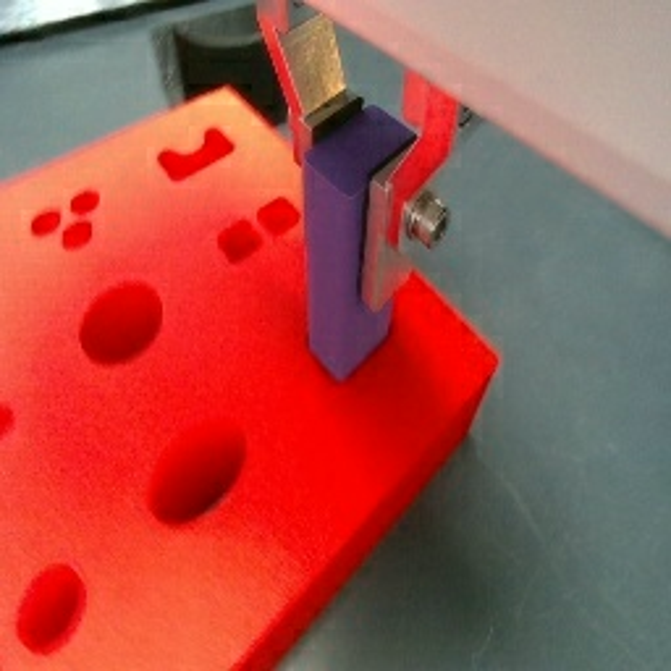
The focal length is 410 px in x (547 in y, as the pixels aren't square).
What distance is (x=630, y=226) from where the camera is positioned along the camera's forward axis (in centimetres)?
30.0

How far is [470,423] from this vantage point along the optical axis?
21.0 cm

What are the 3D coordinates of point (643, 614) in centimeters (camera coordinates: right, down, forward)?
(13.6, 8.9, 17.5)

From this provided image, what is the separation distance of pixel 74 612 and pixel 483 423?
0.622 ft

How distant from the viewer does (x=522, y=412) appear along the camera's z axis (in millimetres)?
222

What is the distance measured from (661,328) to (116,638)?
31.0cm

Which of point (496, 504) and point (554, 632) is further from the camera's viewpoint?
point (496, 504)

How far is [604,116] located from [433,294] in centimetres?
13.7

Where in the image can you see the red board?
[158,394]

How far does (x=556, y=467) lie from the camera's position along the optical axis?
207 mm

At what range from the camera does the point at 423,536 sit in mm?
189

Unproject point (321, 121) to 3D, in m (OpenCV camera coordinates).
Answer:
(-0.002, -0.050, 0.126)

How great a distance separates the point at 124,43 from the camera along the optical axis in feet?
1.37

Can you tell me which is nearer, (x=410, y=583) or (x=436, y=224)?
(x=436, y=224)

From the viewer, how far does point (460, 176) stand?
32.3 centimetres

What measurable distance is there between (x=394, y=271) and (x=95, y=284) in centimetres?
14.1

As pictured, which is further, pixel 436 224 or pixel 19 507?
pixel 19 507

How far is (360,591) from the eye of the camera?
17.7 centimetres
